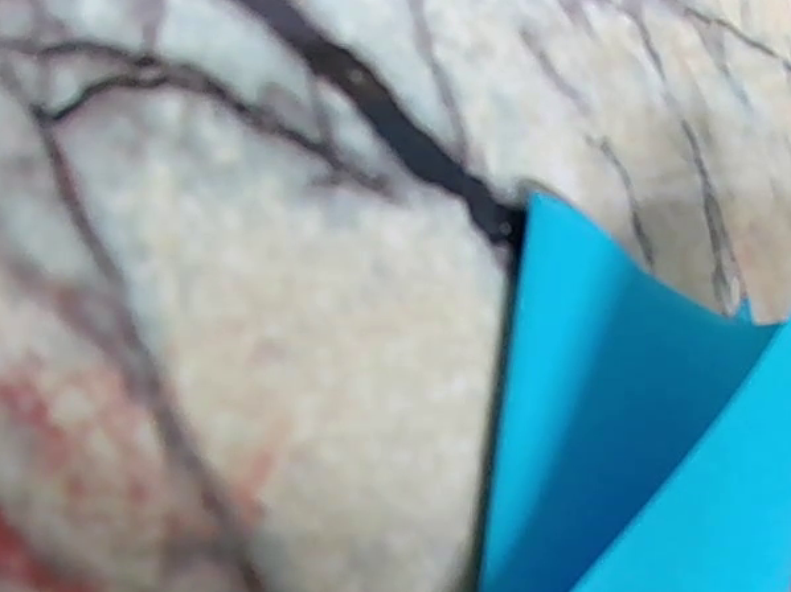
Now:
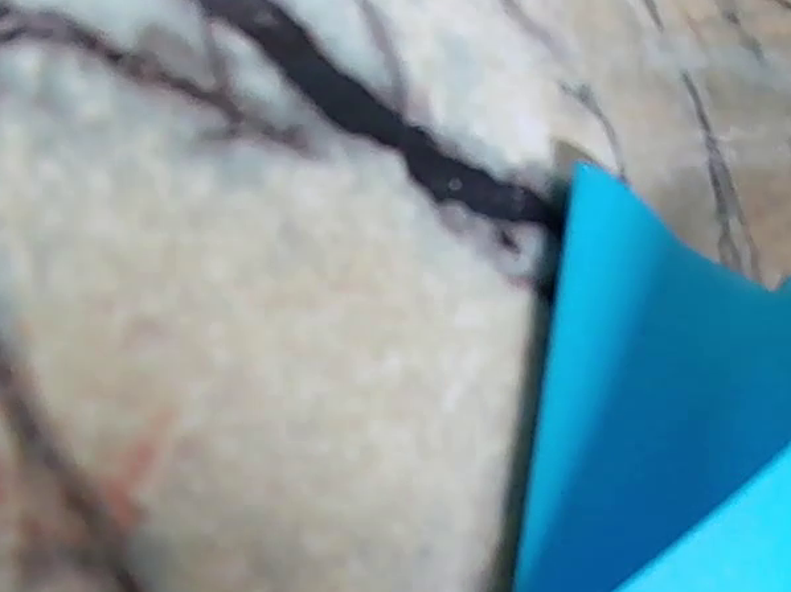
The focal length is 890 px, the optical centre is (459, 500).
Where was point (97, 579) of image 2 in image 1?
[225, 570]
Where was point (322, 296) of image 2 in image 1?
[404, 325]
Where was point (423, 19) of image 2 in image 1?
[480, 79]
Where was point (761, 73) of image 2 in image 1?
[748, 118]
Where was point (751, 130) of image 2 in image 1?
[740, 172]
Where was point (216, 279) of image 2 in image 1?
[323, 308]
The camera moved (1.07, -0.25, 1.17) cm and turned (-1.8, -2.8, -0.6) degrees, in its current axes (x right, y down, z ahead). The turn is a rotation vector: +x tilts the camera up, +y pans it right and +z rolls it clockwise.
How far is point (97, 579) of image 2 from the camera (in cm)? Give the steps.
In image 1: (225, 570)
Lens distortion: too large to triangulate
Estimated depth: about 6.1 cm
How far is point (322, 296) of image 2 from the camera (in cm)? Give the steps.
In image 1: (404, 325)
Lens distortion: small
Without the rotation = (404, 325) rotated by (1.8, 2.8, 0.6) degrees = (449, 296)
Disparity in x = 449 - 322 = 127 px
Pixels from centre = 449 - 459 = -10 px
Depth = (focal length * move right - pixels from centre * move ahead) / disparity = (890 * 1.07 - (-10) * 1.17) / 127 = (952.3 - (-11.7)) / 127 = 964 / 127 = 7.6 cm
